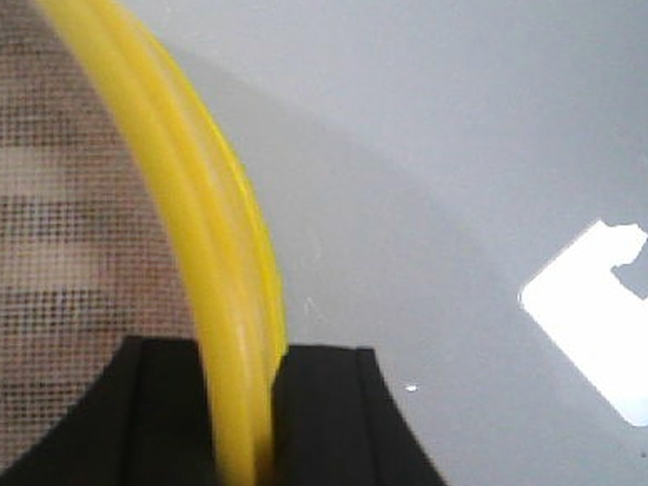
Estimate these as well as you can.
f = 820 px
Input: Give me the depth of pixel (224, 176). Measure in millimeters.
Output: 105
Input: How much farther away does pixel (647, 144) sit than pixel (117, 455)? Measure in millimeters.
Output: 158
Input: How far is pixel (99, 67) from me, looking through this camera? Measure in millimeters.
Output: 101
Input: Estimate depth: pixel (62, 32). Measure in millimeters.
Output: 103
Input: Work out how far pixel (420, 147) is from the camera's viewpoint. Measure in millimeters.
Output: 238
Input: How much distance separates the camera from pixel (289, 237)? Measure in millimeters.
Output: 235
